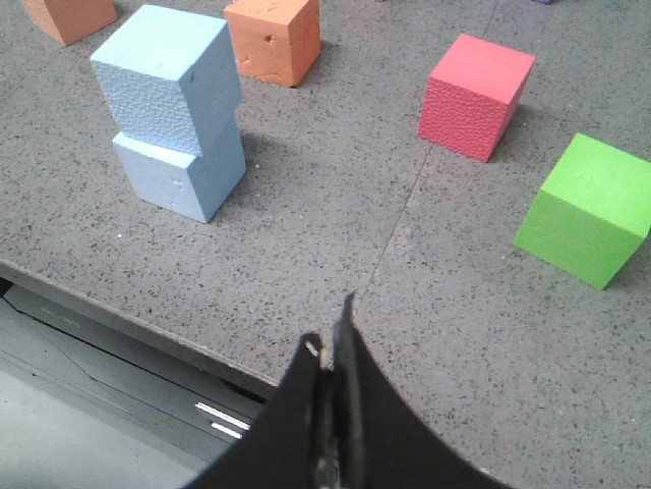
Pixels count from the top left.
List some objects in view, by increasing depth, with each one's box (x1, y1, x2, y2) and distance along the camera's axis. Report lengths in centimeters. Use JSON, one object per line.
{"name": "light blue cube", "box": [91, 5, 242, 156], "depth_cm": 27.7}
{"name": "green cube", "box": [515, 133, 651, 288], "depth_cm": 29.1}
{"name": "light blue cube", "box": [113, 114, 246, 222], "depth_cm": 32.8}
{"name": "red cube", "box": [419, 34, 535, 162], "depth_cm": 35.6}
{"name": "orange cube", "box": [225, 0, 320, 87], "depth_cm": 41.7}

